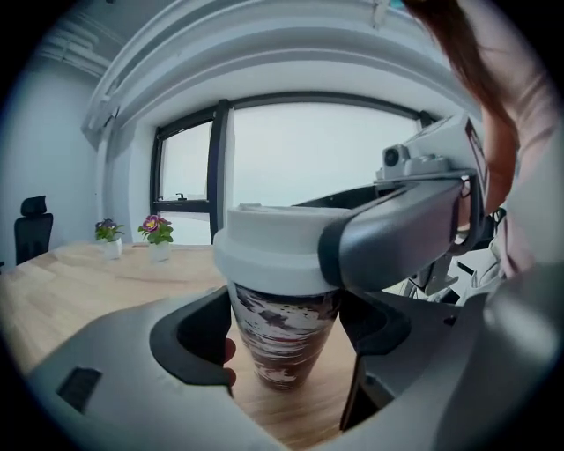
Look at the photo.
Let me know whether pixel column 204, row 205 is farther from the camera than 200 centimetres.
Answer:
No
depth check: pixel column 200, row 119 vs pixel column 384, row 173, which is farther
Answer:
pixel column 200, row 119
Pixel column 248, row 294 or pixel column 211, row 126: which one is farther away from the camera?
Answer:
pixel column 211, row 126
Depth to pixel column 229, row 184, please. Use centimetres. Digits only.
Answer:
100.8
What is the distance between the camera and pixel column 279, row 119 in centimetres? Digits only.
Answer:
86.3
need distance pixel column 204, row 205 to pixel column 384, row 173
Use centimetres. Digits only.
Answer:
118.4
